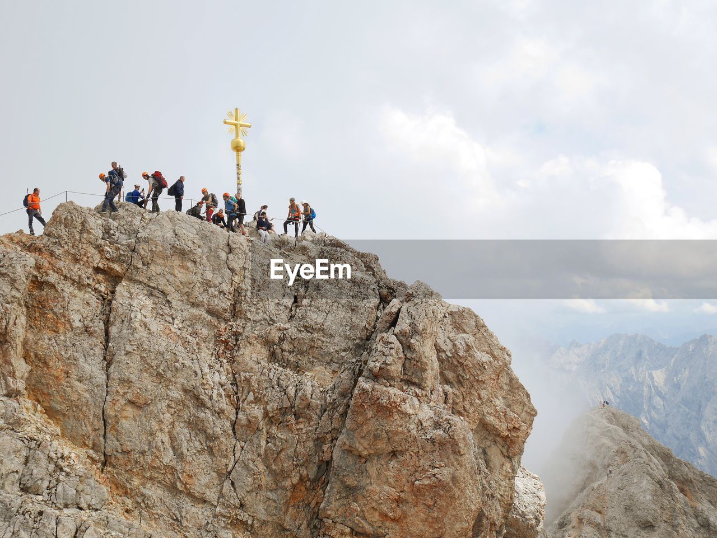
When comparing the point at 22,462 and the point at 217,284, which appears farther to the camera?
the point at 217,284

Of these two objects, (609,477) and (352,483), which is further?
(609,477)

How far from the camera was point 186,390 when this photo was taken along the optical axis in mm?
20891

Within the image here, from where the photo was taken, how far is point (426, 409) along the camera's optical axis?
816 inches

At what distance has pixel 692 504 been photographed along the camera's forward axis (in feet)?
135

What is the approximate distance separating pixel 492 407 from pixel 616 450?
3280 centimetres

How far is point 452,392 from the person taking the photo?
22484mm

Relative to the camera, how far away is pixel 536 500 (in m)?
27.5

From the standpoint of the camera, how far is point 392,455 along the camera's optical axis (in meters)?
20.1

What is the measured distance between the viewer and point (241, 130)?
3070 cm

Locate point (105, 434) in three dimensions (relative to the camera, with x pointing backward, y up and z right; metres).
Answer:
(-19.75, -6.06, -9.29)

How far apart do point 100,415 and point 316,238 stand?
481 inches

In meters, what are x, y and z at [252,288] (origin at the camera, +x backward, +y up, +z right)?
(-23.83, -0.84, -4.67)

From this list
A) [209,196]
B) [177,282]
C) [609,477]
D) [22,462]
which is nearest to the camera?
[22,462]

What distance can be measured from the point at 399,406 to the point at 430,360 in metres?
2.54

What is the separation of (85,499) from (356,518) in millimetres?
9377

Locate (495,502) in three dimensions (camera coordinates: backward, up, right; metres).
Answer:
(-21.80, -9.45, 5.54)

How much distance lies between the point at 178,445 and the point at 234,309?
5910 mm

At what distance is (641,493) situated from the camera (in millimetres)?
39500

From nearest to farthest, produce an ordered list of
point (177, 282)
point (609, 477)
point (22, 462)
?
point (22, 462), point (177, 282), point (609, 477)

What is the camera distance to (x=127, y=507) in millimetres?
19141

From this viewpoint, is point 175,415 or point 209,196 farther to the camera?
point 209,196

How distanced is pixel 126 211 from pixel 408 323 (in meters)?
13.2
